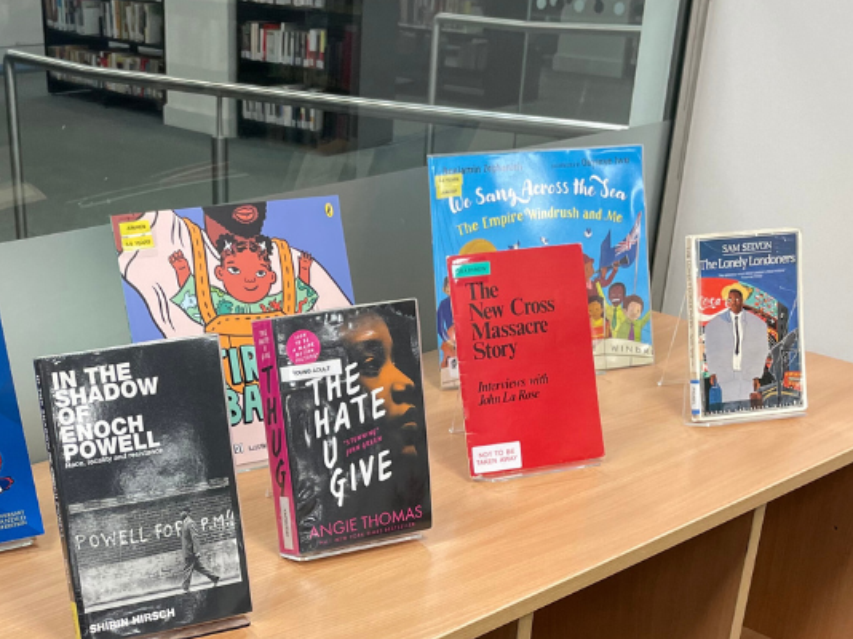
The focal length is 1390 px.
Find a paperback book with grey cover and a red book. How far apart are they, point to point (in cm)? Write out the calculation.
Paperback book with grey cover: at (144, 488), depth ≈ 98.0 cm
Red book: at (526, 358), depth ≈ 123.2 cm
Gap in the image plane ≈ 33.8 cm
Depth gap = 123.2 - 98.0 = 25.2 cm
Straight-line distance = √(gap in the image plane² + depth gap²) = √(33.8² + 25.2²) = 42.2 cm
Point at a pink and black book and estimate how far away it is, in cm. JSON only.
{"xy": [344, 428], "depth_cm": 107.5}
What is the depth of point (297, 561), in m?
1.09
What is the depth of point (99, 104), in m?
1.24
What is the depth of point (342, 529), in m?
1.09
